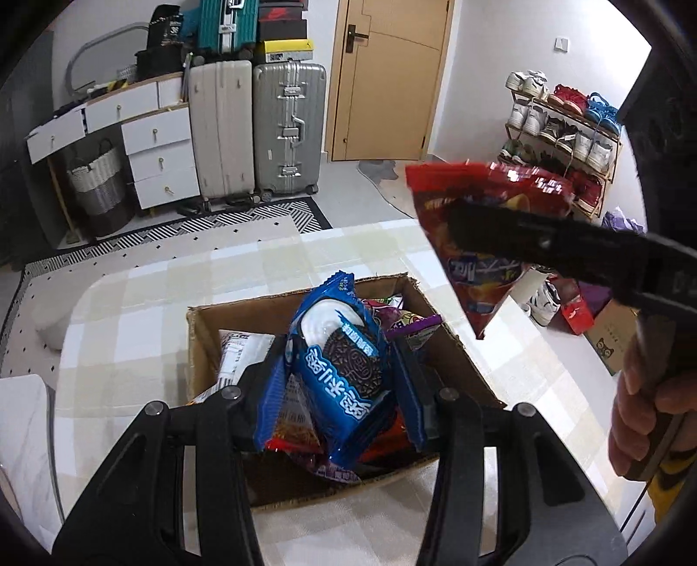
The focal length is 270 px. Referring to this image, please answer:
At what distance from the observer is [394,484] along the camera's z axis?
0.758ft

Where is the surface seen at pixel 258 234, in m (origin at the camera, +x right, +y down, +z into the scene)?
(-0.447, -0.209, 1.396)

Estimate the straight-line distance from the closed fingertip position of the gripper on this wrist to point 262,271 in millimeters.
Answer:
357

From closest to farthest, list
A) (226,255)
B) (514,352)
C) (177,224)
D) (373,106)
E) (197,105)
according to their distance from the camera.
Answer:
(514,352) → (226,255) → (197,105) → (177,224) → (373,106)

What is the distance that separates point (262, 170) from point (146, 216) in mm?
880

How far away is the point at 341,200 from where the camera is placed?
179.0 cm

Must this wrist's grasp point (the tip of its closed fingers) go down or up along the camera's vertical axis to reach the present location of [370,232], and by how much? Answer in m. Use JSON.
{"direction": "up", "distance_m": 0.121}

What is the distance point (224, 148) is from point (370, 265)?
1.362m

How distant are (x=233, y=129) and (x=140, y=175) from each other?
646 mm

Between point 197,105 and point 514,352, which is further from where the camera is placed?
point 197,105

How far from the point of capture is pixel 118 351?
301mm

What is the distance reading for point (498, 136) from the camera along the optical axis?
1868mm

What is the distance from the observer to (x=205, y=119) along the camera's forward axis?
1179mm

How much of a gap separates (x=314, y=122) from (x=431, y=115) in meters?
1.715

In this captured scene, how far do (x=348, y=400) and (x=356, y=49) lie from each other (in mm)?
2478

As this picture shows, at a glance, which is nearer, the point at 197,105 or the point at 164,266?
the point at 164,266

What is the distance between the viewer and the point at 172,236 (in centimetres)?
131.9

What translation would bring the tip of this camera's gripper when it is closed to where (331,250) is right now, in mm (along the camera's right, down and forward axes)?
(-17, -78, 380)

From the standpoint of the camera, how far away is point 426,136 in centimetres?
258.2

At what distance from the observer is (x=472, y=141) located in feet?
7.232

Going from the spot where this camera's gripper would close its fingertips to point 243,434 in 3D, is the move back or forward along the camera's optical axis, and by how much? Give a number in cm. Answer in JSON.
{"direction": "back", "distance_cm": 7.1}

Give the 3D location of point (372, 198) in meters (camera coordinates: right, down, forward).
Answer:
(0.228, -0.540, 1.867)

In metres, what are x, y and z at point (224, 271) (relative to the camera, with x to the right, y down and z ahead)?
(-0.210, -0.004, 0.449)

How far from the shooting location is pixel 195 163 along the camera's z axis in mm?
1345

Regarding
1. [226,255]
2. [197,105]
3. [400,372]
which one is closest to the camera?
[400,372]

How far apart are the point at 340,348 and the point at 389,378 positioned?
25 millimetres

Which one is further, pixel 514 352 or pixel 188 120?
pixel 188 120
